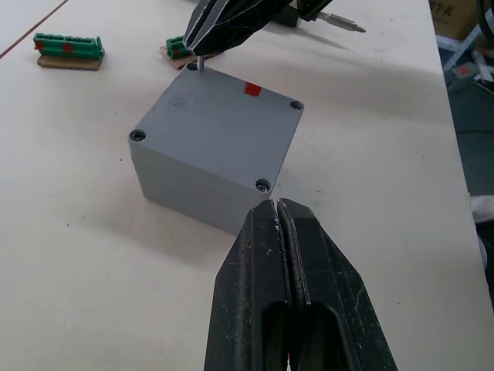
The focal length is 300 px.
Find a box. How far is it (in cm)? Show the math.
Position in the image: (210, 144)
Opposite edges: (143, 116), (278, 172)
Size in the image = √((278 − 143)² + (172 − 116)²) = 146 px
Real size ≈ 7.3 cm
Depth = focal length × real size ÷ size in the image = 300 × 7.3 ÷ 146 = 15.0 cm
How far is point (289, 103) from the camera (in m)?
0.173
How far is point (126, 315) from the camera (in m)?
0.155
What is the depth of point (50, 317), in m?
0.150
